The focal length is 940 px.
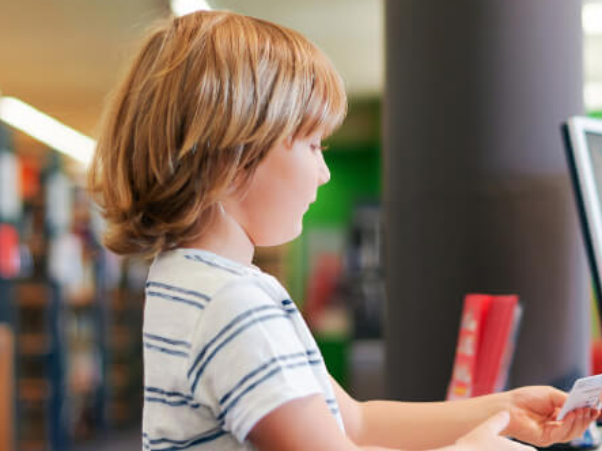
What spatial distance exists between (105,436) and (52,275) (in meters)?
1.79

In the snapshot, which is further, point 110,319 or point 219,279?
point 110,319

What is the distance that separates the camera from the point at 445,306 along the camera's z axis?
1616 mm

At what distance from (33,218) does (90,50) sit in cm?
149

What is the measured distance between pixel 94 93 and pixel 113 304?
2151 mm

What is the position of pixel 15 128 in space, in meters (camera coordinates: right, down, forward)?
(-3.09, -1.06, 10.48)

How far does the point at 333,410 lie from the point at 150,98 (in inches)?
14.9

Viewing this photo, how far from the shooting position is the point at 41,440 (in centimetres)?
672

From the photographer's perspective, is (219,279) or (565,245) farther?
(565,245)

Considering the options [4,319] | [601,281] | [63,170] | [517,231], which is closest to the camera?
[601,281]

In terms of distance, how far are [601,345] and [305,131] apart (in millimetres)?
3934

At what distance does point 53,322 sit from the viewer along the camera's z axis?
656 centimetres

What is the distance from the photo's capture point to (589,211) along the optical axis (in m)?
1.29

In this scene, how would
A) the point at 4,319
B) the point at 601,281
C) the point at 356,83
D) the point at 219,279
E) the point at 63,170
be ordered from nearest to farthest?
1. the point at 219,279
2. the point at 601,281
3. the point at 4,319
4. the point at 63,170
5. the point at 356,83

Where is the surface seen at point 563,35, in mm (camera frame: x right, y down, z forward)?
(465, -337, 1643)

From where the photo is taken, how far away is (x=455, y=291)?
1.60 metres

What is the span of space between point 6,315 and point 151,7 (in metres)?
2.23

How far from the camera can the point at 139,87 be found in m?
1.01

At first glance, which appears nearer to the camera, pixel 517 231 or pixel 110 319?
pixel 517 231

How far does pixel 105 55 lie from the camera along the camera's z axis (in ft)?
25.5

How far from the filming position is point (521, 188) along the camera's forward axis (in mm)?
1587

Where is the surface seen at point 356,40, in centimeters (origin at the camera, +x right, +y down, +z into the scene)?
(44, -146, 742)

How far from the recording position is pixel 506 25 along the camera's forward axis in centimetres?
162
